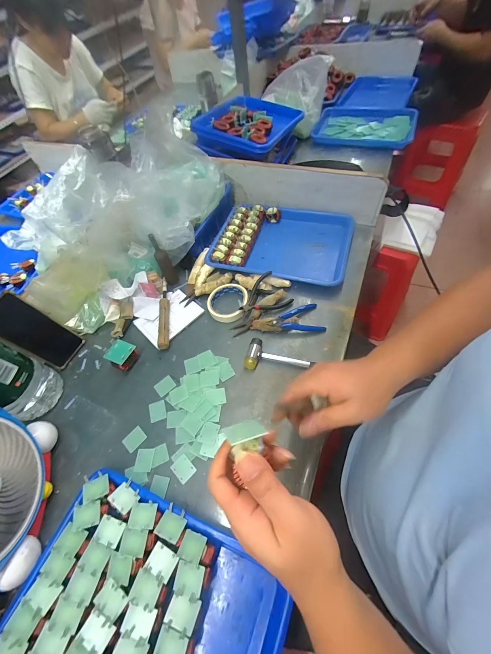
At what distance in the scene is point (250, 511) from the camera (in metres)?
0.21

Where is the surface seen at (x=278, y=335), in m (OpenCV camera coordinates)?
(0.070, 0.018, 0.553)

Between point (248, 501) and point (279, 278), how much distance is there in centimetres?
46.5

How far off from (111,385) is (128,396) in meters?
0.05

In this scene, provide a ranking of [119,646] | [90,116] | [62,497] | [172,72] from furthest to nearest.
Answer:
[172,72]
[90,116]
[62,497]
[119,646]

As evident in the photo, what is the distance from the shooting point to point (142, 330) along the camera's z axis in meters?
0.59

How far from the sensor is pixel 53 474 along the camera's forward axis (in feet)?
1.48

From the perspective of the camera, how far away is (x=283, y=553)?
0.633 ft

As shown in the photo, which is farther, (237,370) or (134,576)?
(237,370)

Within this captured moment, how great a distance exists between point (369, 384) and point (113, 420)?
447 millimetres

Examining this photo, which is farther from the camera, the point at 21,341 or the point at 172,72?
the point at 172,72

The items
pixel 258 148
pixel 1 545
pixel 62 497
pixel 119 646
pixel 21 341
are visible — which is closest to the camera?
pixel 119 646

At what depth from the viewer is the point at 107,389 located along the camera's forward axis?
0.53 metres

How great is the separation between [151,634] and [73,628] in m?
0.10

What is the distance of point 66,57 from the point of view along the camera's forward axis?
1.09m

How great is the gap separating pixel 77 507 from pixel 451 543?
0.45 m

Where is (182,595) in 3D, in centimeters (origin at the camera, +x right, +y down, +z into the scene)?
(-7.7, 32.6, 31.9)

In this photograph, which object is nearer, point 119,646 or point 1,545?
point 119,646

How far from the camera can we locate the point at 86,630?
0.31 metres

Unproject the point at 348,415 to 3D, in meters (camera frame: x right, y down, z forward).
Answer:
(0.114, 0.098, 0.291)

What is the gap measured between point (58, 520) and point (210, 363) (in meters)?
0.34

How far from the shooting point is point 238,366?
51.5 centimetres

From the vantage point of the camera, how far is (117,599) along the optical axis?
324mm
